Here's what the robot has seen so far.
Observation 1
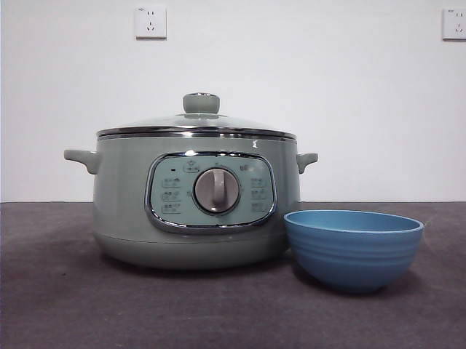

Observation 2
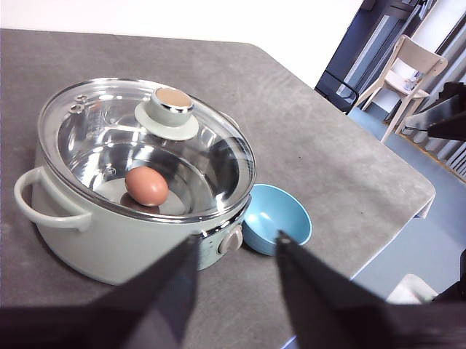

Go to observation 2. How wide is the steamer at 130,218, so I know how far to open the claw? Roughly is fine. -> Around 8 inches, I'd say.
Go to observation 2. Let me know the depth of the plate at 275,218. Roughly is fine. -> Maybe 21 inches.
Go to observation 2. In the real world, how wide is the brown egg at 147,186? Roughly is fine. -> About 2 inches across.
